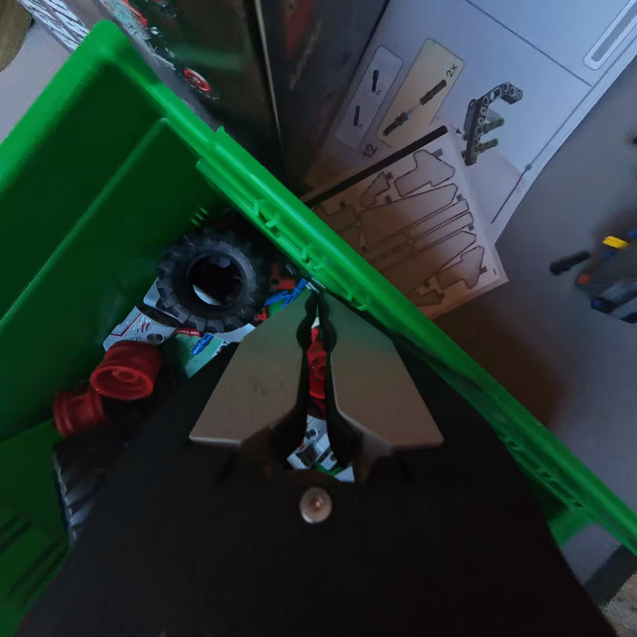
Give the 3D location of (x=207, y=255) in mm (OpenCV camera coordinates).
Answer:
(-57, -33, 139)

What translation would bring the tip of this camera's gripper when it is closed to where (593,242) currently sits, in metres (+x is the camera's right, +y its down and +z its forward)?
(0.187, -0.037, 0.029)

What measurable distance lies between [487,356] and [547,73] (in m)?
0.17

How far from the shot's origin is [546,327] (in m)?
0.19

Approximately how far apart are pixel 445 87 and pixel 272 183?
0.510 feet

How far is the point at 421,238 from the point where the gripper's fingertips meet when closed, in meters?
0.08

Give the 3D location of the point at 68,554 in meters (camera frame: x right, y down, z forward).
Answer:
(-0.132, 0.124, 0.140)

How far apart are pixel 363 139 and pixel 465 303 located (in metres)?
0.12

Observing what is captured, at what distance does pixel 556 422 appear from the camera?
0.20 m

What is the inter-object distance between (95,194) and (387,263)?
0.490ft

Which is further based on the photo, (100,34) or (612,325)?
(612,325)

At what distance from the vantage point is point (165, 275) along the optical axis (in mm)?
136

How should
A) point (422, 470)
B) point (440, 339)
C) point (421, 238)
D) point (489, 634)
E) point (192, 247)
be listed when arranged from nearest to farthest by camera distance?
point (489, 634) < point (422, 470) < point (440, 339) < point (192, 247) < point (421, 238)

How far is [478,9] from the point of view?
143mm

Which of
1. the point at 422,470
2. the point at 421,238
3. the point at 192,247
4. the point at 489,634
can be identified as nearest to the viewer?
the point at 489,634

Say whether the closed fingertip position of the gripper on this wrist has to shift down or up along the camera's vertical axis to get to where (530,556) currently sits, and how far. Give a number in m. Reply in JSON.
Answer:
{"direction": "down", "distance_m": 0.056}

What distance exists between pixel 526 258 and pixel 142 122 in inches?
8.64

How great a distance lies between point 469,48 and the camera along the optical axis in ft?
0.49

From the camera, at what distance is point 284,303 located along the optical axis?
0.16 metres

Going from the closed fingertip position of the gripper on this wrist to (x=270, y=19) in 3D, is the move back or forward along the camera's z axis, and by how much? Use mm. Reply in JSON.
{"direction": "back", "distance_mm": 95}

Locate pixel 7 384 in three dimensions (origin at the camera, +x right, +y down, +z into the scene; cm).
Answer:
(-14.6, 3.1, 12.5)

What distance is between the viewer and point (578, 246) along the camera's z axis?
18.1 centimetres

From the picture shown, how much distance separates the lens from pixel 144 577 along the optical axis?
4.1cm

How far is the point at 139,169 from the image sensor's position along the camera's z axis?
0.317 ft

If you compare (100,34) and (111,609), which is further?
(100,34)

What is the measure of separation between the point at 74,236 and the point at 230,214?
0.08 meters
